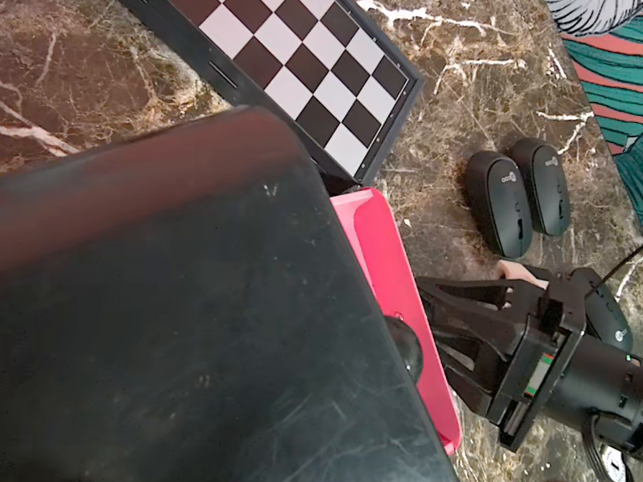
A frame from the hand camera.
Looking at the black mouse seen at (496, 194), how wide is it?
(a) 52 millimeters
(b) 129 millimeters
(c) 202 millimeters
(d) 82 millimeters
a
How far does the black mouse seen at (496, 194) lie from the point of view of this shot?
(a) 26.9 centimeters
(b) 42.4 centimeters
b
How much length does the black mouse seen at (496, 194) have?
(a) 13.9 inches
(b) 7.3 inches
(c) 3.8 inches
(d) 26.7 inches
c
